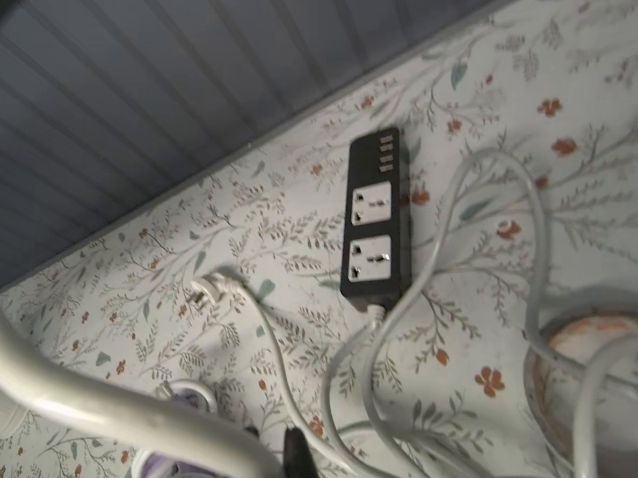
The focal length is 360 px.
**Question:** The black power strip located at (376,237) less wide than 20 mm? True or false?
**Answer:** false

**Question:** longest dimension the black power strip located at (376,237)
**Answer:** 15.8 cm

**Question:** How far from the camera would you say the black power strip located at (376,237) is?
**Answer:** 29.5 cm

